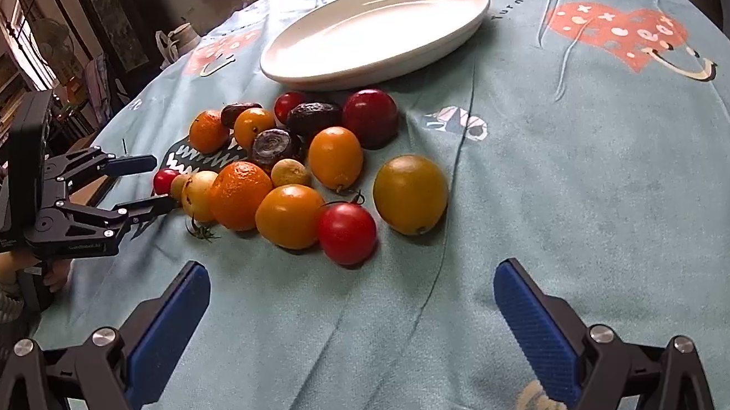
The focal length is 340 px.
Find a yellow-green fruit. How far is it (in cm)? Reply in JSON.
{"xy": [409, 194], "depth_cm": 15.9}
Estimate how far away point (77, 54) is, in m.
1.707
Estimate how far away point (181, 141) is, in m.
0.365
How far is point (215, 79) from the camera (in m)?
0.456
